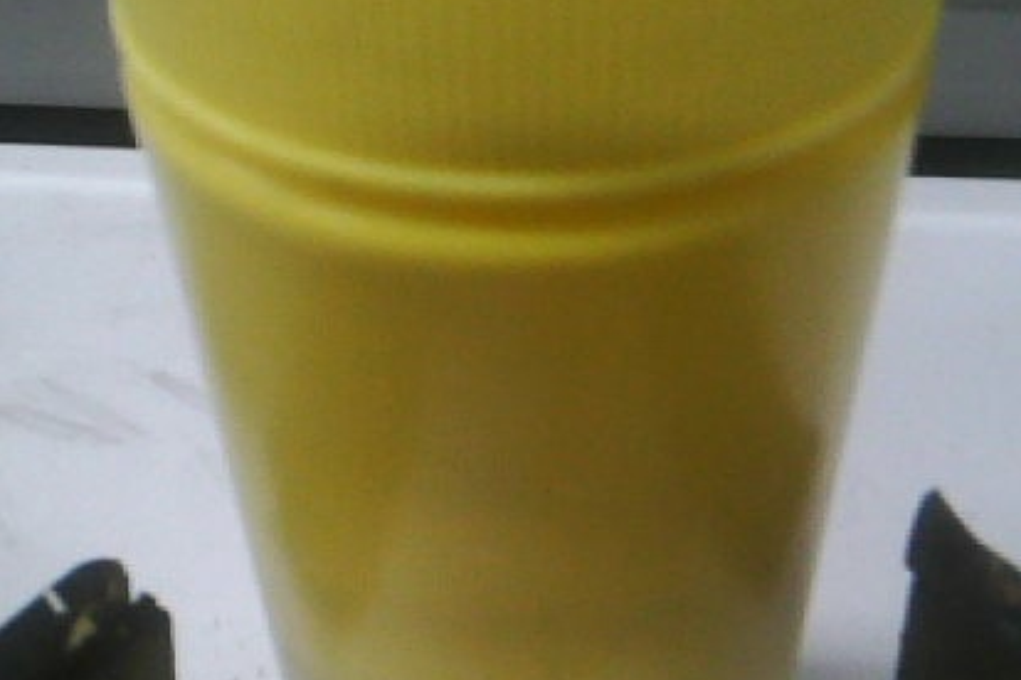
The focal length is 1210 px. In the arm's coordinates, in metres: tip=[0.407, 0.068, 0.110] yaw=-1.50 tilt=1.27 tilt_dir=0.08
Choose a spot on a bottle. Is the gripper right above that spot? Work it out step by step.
Bottle: pixel (524, 363)
Spot straight below the gripper: (534, 639)
Offset right in the image ≈ 0.000 m
Offset up in the image ≈ -0.001 m
Image right, in the arm's axes = (cos(yaw), sin(yaw)) = (cos(-1.50), sin(-1.50)) = (0.071, -0.997)
Image up, in the arm's axes = (-sin(yaw), cos(yaw)) = (0.997, 0.071)
Move = offset right * image right + offset up * image up = 0.000 * (0.071, -0.997) + (-0.001) * (0.997, 0.071) = (-0.001, 0.000) m
Target = tip + move = (0.407, 0.068) + (-0.001, 0.000) = (0.406, 0.068) m
Distance to move = sqrt((-0.001)^2 + 0.000^2) = 0.001 m
Lined up (within 0.02 m)? 0.001 < 0.02, so yes
